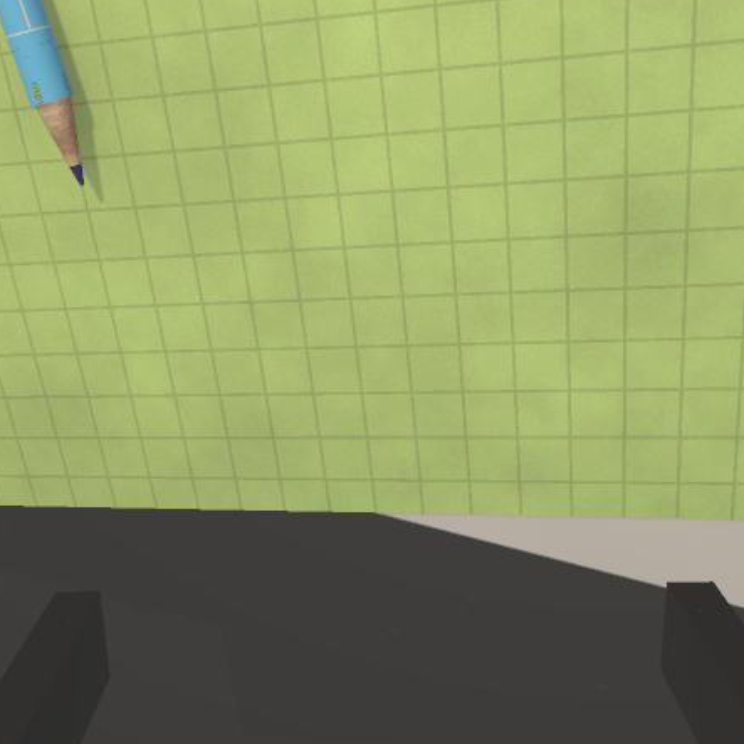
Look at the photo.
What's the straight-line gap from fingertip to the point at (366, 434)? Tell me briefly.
Looks like 191 mm.
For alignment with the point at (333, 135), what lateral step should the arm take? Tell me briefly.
Approximately 13 mm to the left.
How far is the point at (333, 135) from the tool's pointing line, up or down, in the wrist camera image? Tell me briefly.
Nudge it 63 mm up.
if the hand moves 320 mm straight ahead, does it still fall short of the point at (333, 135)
No.
